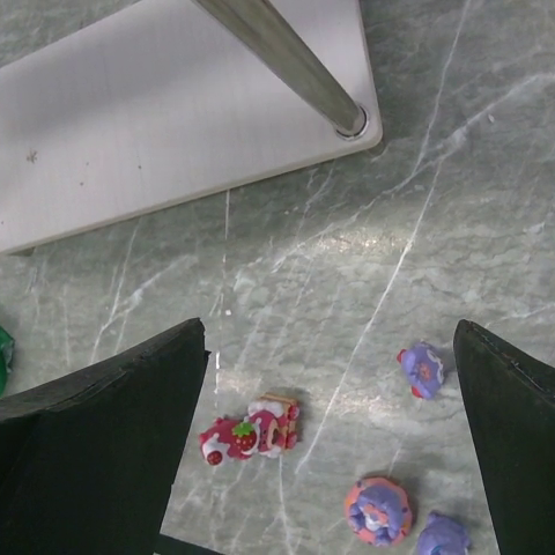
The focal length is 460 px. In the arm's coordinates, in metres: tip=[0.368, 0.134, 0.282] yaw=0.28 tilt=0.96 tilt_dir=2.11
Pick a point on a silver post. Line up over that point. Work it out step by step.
Silver post: at (256, 22)
Where the gripper would land: (446, 306)
Gap right in the image ≈ -0.053 m
Gap up in the image ≈ 0.136 m
Image right, in the arm's axes = (cos(yaw), sin(yaw)) = (cos(0.28), sin(0.28)) = (0.961, 0.276)
Image up, in the arm's axes = (-sin(yaw), cos(yaw)) = (-0.276, 0.961)
Move = gap right × image right + gap up × image up = -0.053 × (0.961, 0.276) + 0.136 × (-0.276, 0.961) = (-0.088, 0.116) m
Goal = tip + move = (0.368, 0.134) + (-0.088, 0.116) = (0.280, 0.250) m
Distance to move = √((-0.088)² + 0.116²) = 0.146 m
Lined up before the move (within 0.02 m)? 0.146 ≥ 0.02, so no
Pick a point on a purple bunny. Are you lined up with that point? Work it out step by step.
Purple bunny: at (443, 537)
Where the gripper would land: (446, 306)
Gap right in the image ≈ 0.002 m
Gap up in the image ≈ -0.182 m
Image right, in the arm's axes = (cos(yaw), sin(yaw)) = (cos(0.28), sin(0.28)) = (0.961, 0.276)
Image up, in the arm's axes = (-sin(yaw), cos(yaw)) = (-0.276, 0.961)
Move = gap right × image right + gap up × image up = 0.002 × (0.961, 0.276) + (-0.182) × (-0.276, 0.961) = (0.052, -0.174) m
Goal = tip + move = (0.368, 0.134) + (0.052, -0.174) = (0.420, -0.040) m
Distance to move = √(0.052² + (-0.174)²) = 0.182 m
Lined up (within 0.02 m)? 0.182 ≥ 0.02, so no
